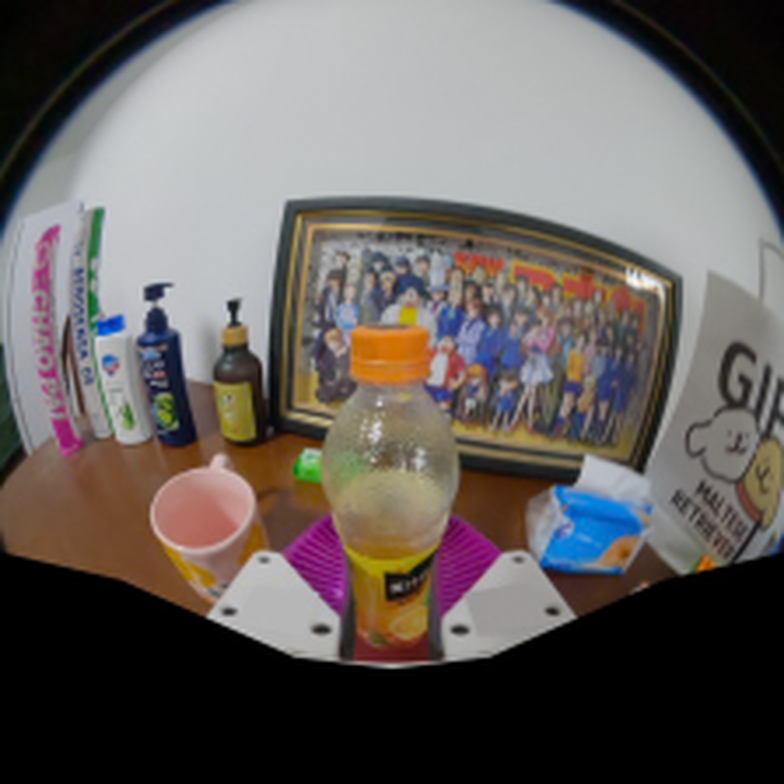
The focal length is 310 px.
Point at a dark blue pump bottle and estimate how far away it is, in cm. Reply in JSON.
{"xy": [166, 372], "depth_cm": 33.4}
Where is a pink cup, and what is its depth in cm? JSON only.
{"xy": [204, 530], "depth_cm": 22.7}
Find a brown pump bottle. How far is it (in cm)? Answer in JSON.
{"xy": [239, 379], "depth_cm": 37.2}
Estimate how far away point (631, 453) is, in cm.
37.6
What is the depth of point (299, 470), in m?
0.365
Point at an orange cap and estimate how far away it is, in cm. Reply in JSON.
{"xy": [390, 355], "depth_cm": 8.6}
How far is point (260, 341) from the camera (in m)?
0.536
